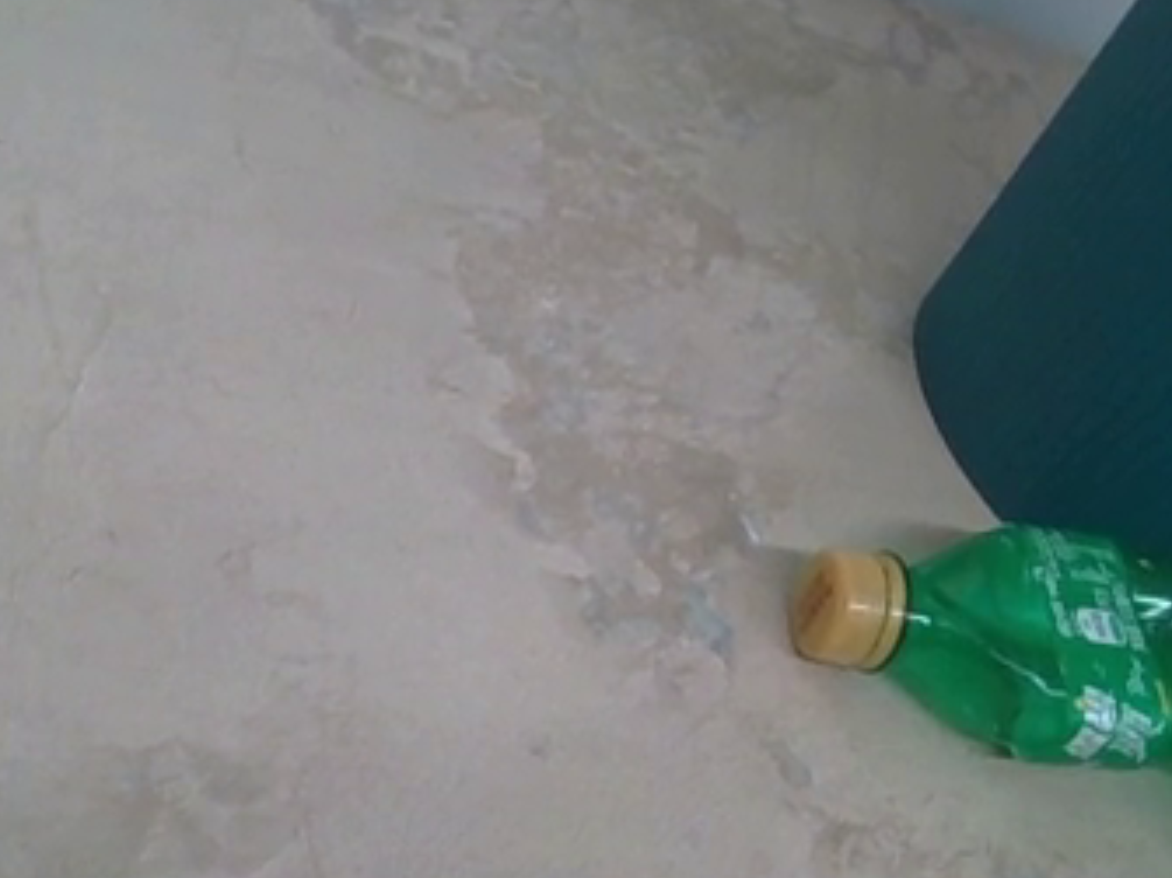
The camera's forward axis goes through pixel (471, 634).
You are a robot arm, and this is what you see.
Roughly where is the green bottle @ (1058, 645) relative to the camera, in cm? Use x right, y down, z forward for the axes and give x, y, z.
(15.2, 0.3, 35.2)
